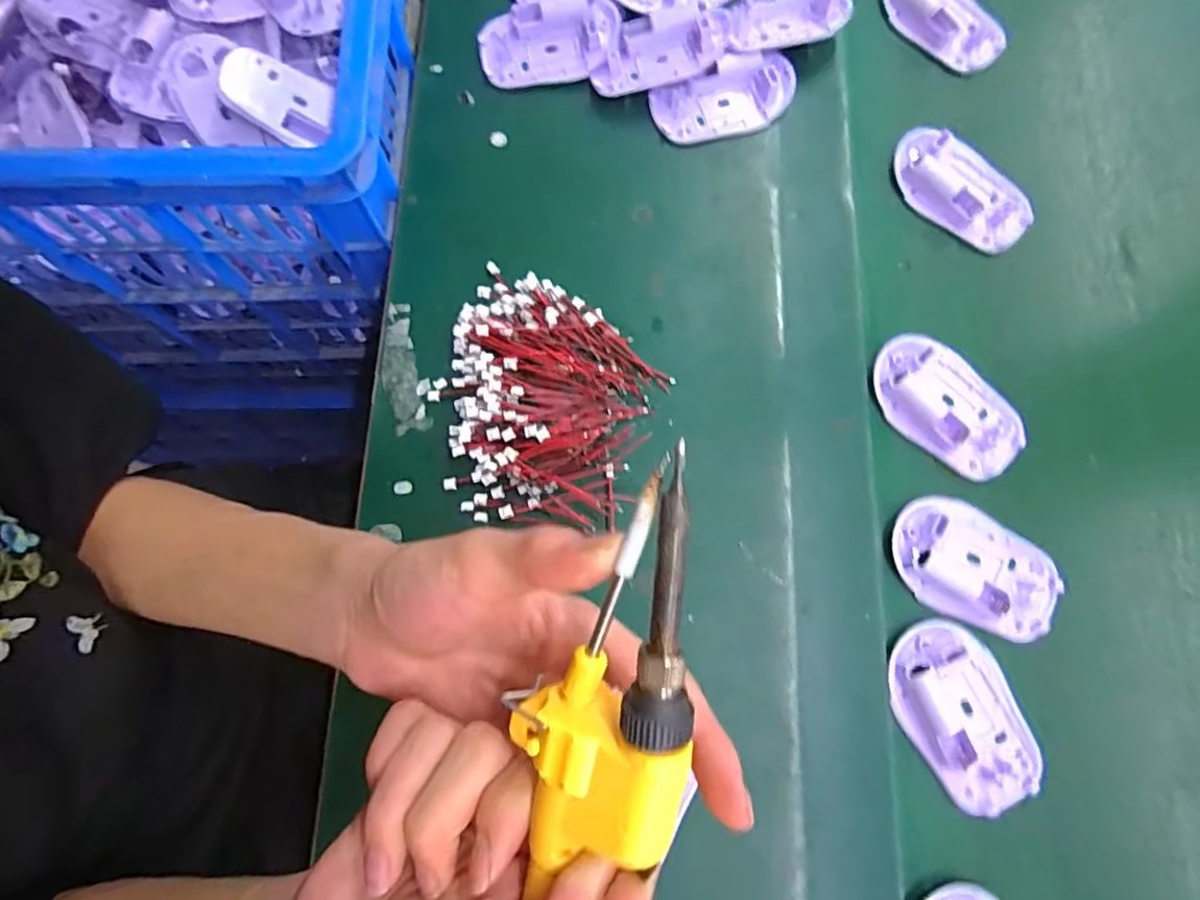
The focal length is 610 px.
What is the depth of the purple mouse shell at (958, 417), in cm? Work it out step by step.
Opposite edges: (879, 349), (1011, 463)
Real size ≈ 10.6 cm
Size in pixels = √((1011 − 879)² + (463 − 349)²) = 174 px
Depth = focal length × real size / size in pixels = 610 × 10.6 / 174 = 37.2 cm
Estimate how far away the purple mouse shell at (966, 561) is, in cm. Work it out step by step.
Opposite edges: (892, 530), (1060, 597)
Real size ≈ 10.3 cm
Size in pixels = √((1060 − 892)² + (597 − 530)²) = 181 px
Depth = focal length × real size / size in pixels = 610 × 10.3 / 181 = 34.7 cm
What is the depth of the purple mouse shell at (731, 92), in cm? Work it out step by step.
Opposite edges: (658, 130), (792, 65)
Real size ≈ 10.2 cm
Size in pixels = √((792 − 658)² + (130 − 65)²) = 149 px
Depth = focal length × real size / size in pixels = 610 × 10.2 / 149 = 41.8 cm
